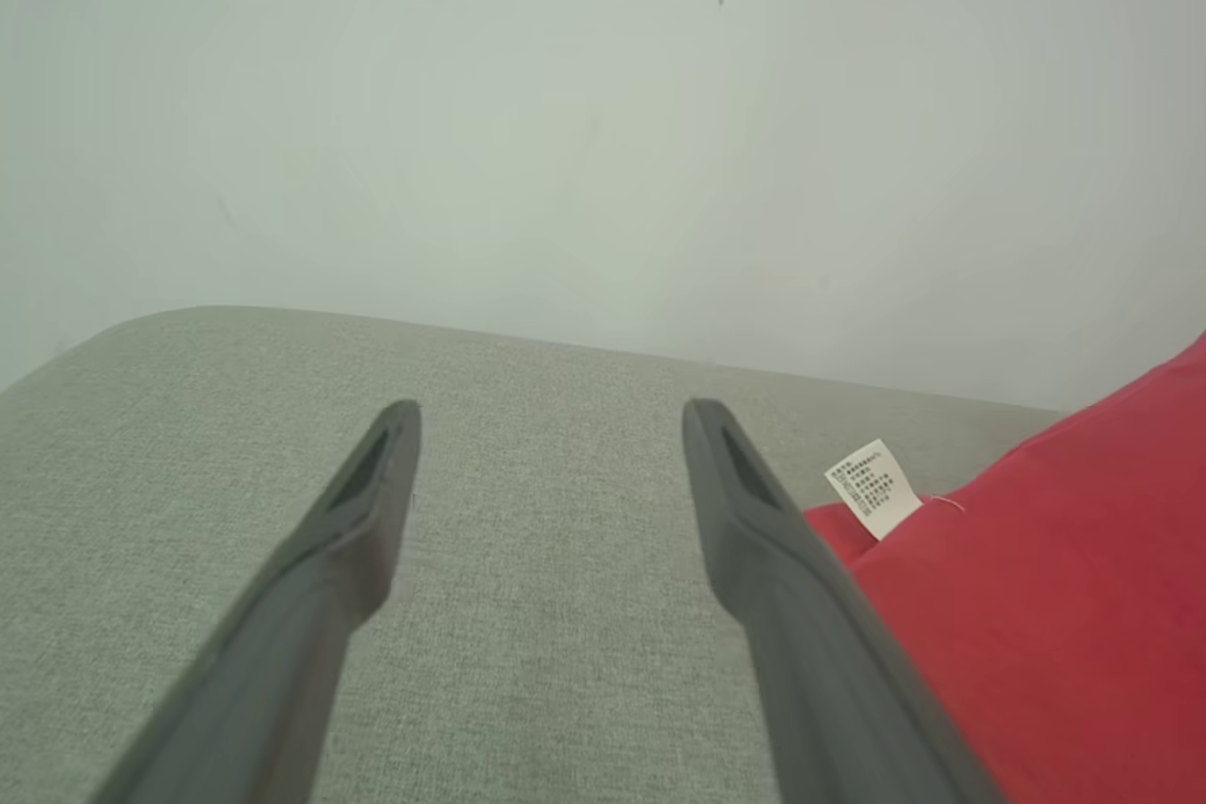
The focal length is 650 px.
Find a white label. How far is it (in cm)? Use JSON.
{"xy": [871, 481], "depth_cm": 27.7}
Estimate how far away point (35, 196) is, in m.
0.589
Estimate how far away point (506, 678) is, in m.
0.218
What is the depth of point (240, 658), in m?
0.062
